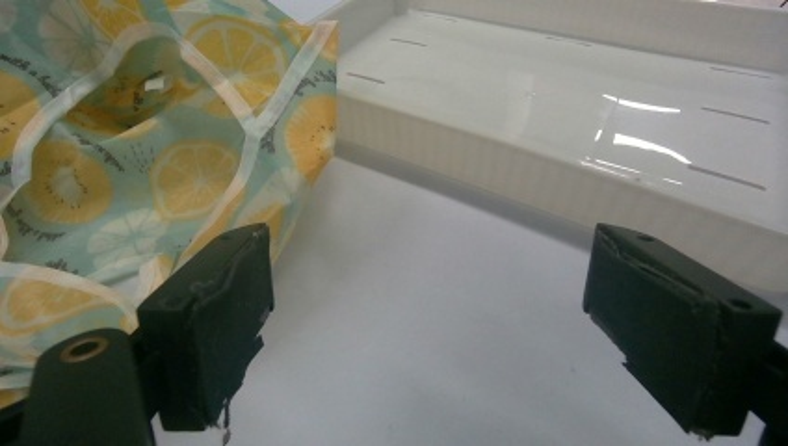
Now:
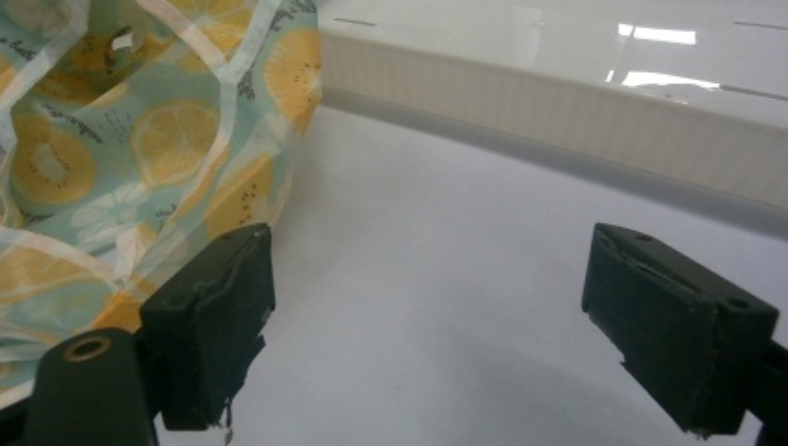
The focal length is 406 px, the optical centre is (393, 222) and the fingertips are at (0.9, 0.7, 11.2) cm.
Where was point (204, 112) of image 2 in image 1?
[222, 153]
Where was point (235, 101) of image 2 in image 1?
[256, 151]
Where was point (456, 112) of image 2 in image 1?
[454, 172]
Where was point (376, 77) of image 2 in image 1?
[383, 134]
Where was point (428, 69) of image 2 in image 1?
[430, 134]
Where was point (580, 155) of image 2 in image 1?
[563, 220]
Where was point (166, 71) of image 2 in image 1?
[192, 113]
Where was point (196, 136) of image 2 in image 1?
[212, 174]
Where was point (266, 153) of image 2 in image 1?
[279, 202]
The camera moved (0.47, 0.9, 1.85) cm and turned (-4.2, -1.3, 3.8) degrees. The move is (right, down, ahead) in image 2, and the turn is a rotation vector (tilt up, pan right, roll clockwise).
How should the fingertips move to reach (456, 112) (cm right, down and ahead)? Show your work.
Match in image 1: (454, 172)
Lens distortion: small
Corrected for the turn = (454, 172) rotated by (4.2, 1.3, -3.8) degrees = (460, 137)
Shift in y = 137 − 112 = 25 px
Pixels from centre = 137 − 222 = -85 px
Depth = (focal length × move down − pixels from centre × move ahead) ÷ shift = (406 × 0.9 − (-85) × 1.85) ÷ 25 = (365.4 − (-157.25)) ÷ 25 = 522.65 ÷ 25 = 20.9 cm
Right of the camera = (x − centre x) × depth ÷ focal length = (456 − 393) × 20.9 ÷ 406 = 3.2 cm
Down from the camera = (y − centre y) × depth ÷ focal length = (112 − 222) × 20.9 ÷ 406 = -5.7 cm
From the fingertips = (right, down, depth) − fingertips = (3.2, -5.7, 20.9) − (0.9, 0.7, 11.2) = (2.3, -6.4, 9.7) cm
Between the fingers? no
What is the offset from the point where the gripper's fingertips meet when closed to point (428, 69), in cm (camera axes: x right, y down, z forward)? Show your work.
Match in image 1: (430, 134)
Lens distortion: small
Corrected for the turn = (430, 134) rotated by (4.2, 1.3, -3.8) degrees = (433, 99)
Shift in y = 99 − 69 = 30 px
Pixels from centre = 99 − 222 = -123 px
Depth = (focal length × move down − pixels from centre × move ahead) ÷ shift = (406 × 0.9 − (-123) × 1.85) ÷ 30 = (365.4 − (-227.55)) ÷ 30 = 592.95 ÷ 30 = 19.8 cm
Right of the camera = (x − centre x) × depth ÷ focal length = (428 − 393) × 19.8 ÷ 406 = 1.7 cm
Down from the camera = (y − centre y) × depth ÷ focal length = (69 − 222) × 19.8 ÷ 406 = -7.5 cm
From the fingertips = (right, down, depth) − fingertips = (1.7, -7.5, 19.8) − (0.9, 0.7, 11.2) = (0.8, -8.2, 8.6) cm
Between the fingers? no
